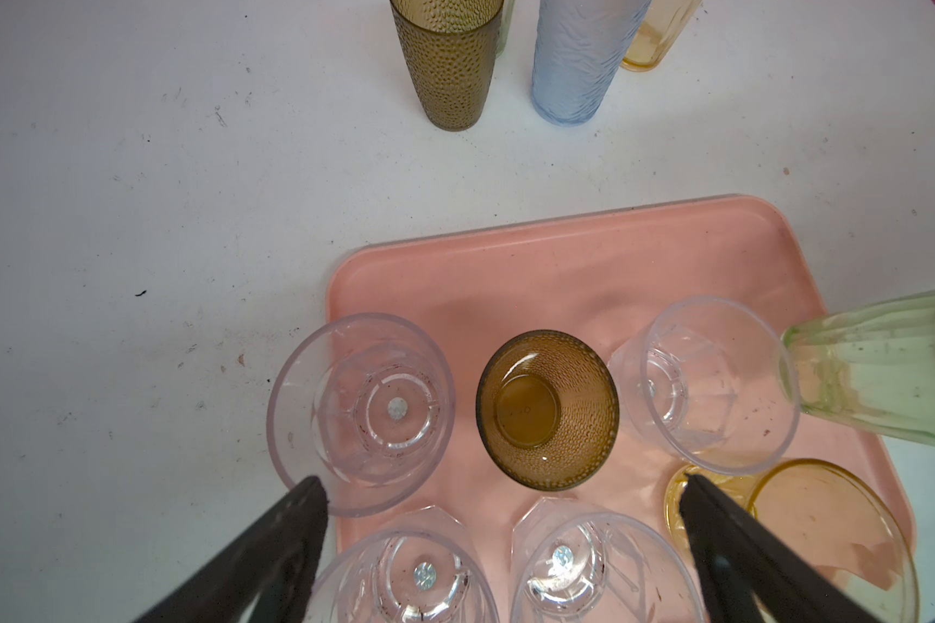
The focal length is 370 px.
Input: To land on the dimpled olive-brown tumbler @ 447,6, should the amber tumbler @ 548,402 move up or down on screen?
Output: Up.
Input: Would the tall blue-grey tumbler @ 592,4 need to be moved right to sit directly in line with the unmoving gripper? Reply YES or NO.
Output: NO.
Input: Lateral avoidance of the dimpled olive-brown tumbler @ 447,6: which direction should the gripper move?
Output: Right.
